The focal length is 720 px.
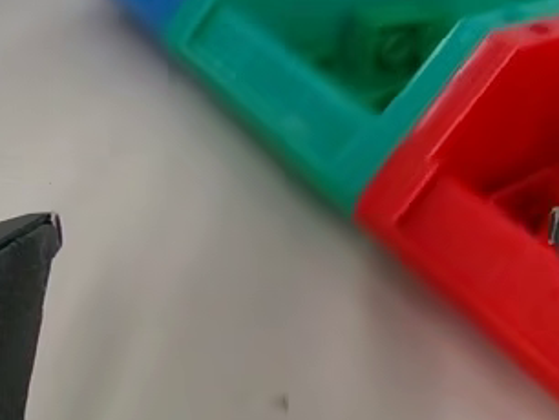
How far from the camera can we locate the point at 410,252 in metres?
0.206

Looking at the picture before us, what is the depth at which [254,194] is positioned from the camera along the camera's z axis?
26.1 centimetres

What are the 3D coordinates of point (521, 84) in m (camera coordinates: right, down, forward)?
(0.071, -0.037, 0.210)

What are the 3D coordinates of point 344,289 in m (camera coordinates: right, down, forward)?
(0.020, 0.025, 0.227)

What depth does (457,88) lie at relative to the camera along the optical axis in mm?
203

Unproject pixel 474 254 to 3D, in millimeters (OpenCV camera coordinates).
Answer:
(53, 12, 197)

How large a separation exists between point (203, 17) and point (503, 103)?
0.117m

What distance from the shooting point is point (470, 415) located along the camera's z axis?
0.196 metres

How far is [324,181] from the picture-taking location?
0.739ft

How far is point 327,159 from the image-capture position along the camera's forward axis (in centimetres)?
22.4

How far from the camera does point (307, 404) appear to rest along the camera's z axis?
0.636 ft

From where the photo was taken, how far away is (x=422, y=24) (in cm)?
31.4

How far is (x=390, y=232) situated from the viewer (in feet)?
0.679
